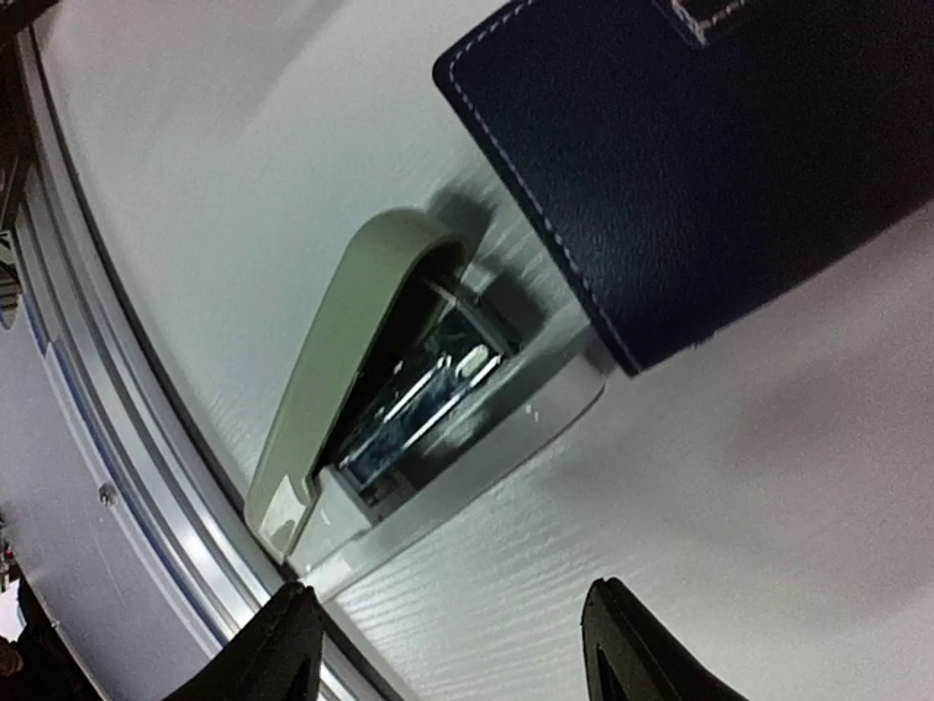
1. Sorting items by how far they are from the camera, closest first, does the pale stapler come after the navy wallet?
yes
2. In this photo, which edge of the navy wallet faces toward the pale stapler: left or right?
left
3. In a 1x2 grid whose cells are indexed by increasing x, which cell contains the navy wallet, column 0 or column 1?
column 1
4. If a photographer sorted just the navy wallet and the pale stapler into near and far layers, would the navy wallet go in the background or the foreground?
the foreground
